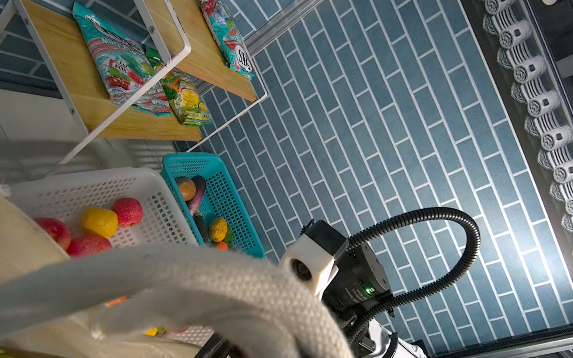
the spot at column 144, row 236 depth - 0.500 metres
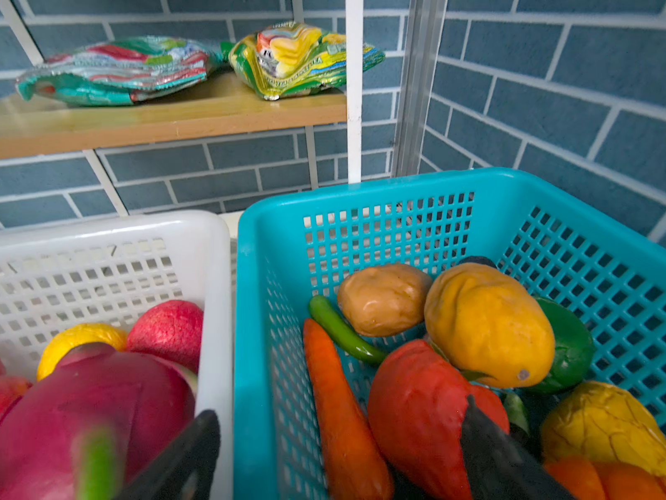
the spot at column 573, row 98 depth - 0.233 metres
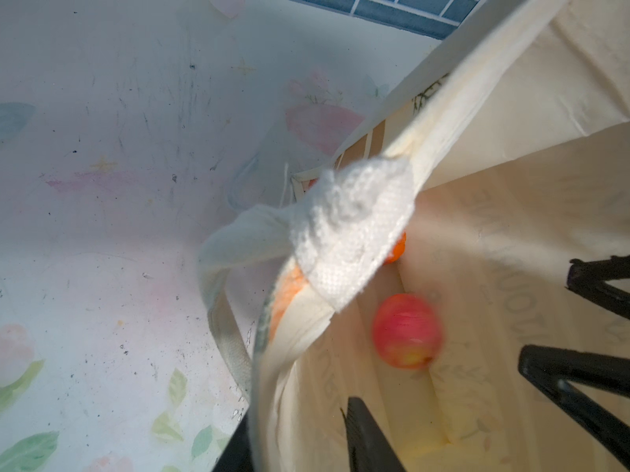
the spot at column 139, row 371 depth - 0.239 metres
